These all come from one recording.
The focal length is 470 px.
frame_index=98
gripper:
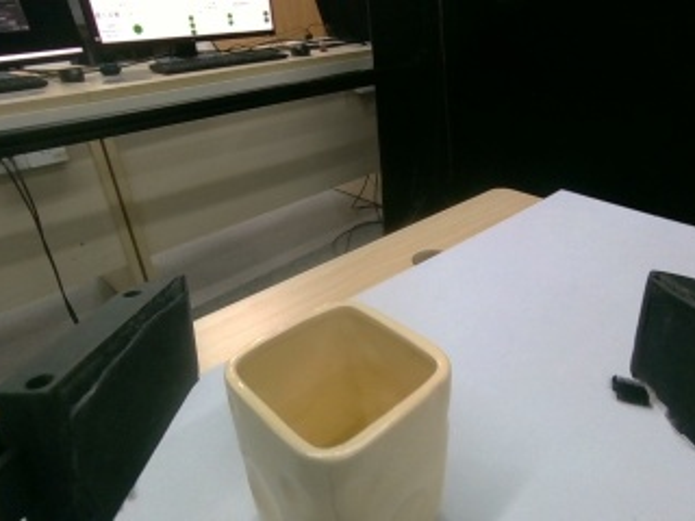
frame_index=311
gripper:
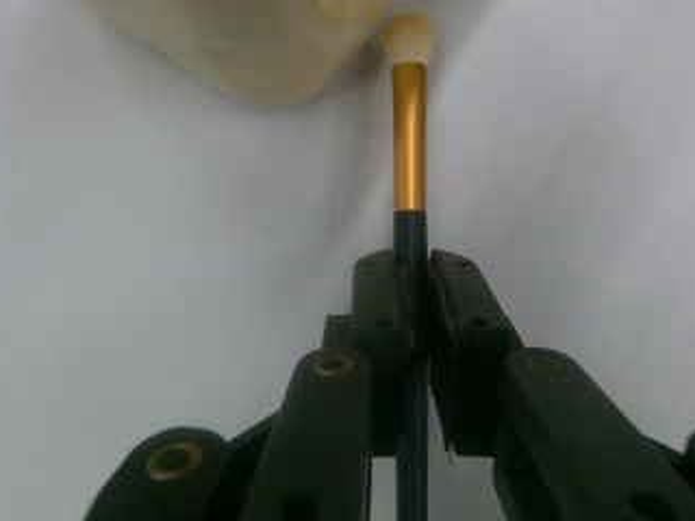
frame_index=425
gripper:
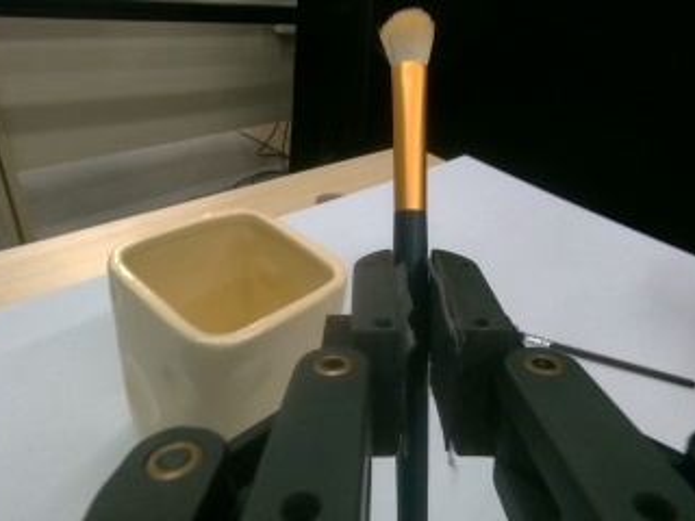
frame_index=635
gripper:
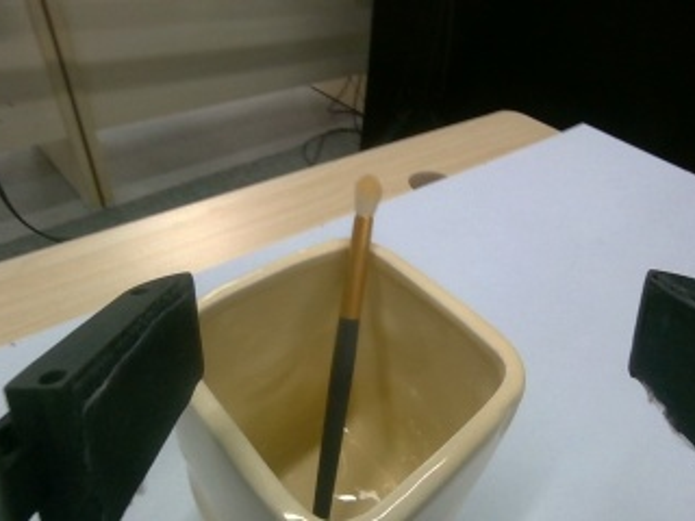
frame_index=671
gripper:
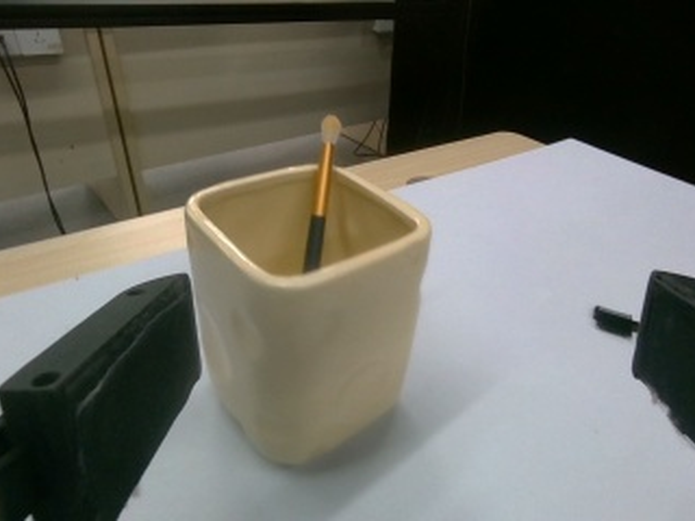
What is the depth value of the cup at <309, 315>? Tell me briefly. Depth: 16.3 centimetres.
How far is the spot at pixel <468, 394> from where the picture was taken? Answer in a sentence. It's 26.1 centimetres away.
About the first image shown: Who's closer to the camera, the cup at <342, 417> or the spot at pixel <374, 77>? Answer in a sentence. Pretty sure it's the cup at <342, 417>.
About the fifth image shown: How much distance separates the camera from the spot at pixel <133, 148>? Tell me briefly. 138.9 centimetres.
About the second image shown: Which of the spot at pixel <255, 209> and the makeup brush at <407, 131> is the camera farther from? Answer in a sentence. I'd go with the spot at pixel <255, 209>.
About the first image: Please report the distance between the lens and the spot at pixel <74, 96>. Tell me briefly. Maybe 117.0 centimetres.
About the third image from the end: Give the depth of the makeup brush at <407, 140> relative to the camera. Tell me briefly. 9.2 centimetres.
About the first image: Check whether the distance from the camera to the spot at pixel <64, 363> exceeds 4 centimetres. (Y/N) Y
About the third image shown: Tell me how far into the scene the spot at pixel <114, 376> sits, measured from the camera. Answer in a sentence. It's roughly 28.2 centimetres from the lens.
